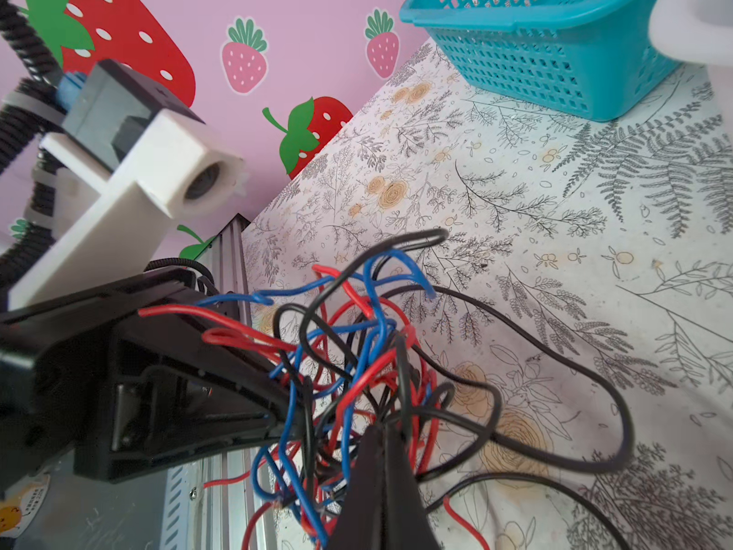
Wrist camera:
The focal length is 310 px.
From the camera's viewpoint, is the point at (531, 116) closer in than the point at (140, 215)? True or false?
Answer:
False
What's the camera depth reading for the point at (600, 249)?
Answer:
19.1cm
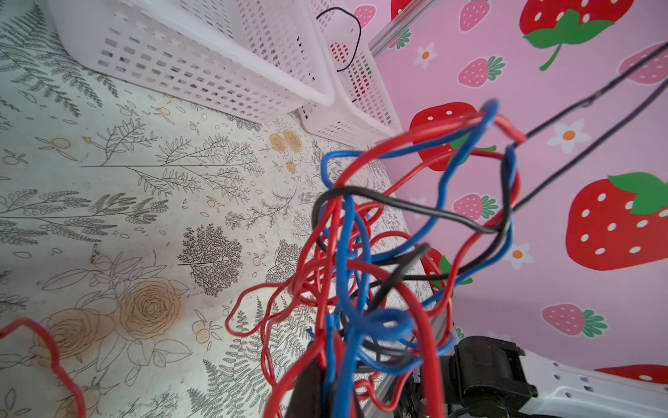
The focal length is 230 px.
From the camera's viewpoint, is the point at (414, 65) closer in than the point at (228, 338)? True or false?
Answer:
False
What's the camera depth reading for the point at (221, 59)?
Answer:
19.3cm
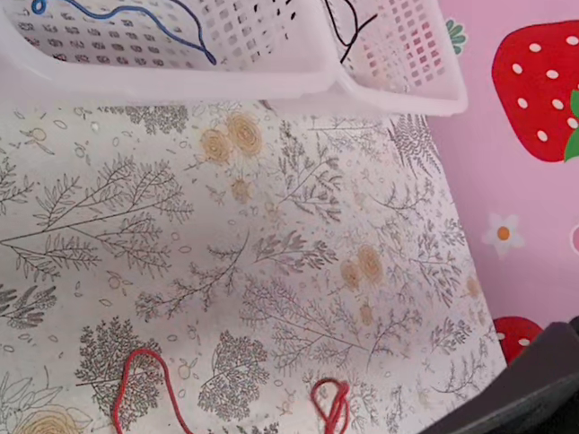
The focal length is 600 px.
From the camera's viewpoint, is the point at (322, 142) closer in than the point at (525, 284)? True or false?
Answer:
True
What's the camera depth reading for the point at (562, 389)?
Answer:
19.1cm
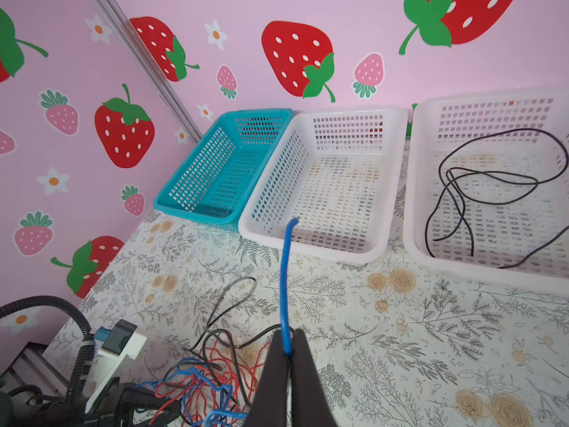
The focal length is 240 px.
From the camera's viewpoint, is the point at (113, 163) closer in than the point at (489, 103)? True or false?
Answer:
False
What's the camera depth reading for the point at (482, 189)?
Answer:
43.5cm
